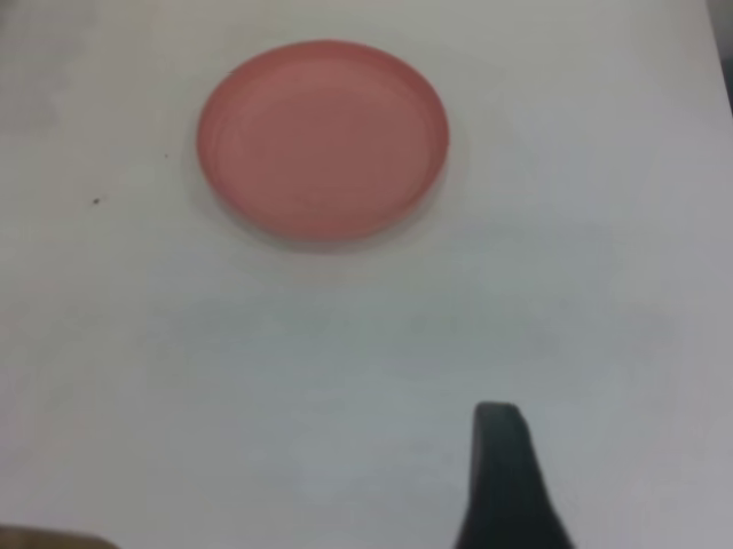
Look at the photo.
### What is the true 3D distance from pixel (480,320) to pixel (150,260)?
approx. 9.8 inches

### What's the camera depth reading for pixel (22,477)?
approx. 17.6 inches

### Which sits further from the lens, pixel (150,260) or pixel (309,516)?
pixel (150,260)

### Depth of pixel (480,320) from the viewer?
approx. 19.7 inches

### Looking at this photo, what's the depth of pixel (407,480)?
approx. 17.6 inches

